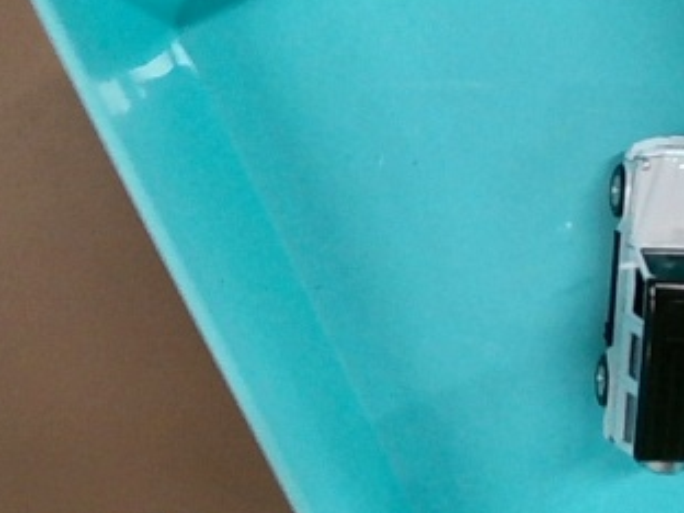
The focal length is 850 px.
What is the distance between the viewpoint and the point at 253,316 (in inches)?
11.90

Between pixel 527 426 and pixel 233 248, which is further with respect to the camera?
pixel 527 426

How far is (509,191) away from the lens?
34.7cm

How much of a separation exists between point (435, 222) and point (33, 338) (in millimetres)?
174

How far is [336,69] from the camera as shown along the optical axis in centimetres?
34.5

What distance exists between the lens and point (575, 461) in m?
0.365

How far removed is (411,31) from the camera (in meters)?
0.339

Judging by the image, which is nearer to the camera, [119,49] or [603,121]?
[119,49]

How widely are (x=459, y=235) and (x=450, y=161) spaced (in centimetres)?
3.1

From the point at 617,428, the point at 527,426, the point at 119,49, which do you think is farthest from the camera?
the point at 527,426

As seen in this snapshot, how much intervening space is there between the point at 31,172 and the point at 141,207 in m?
0.120

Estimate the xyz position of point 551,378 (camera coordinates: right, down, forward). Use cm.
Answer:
(9.0, 5.3, 35.9)

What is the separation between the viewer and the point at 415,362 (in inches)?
14.31

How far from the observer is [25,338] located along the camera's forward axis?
1.238 ft

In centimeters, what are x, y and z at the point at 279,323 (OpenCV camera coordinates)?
(-2.2, 2.5, 32.4)

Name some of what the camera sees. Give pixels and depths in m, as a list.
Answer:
- bin [128,80]: 0.290 m
- jeep [678,303]: 0.295 m

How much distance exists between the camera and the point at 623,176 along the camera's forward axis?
0.326 metres

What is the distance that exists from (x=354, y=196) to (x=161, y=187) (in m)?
0.097
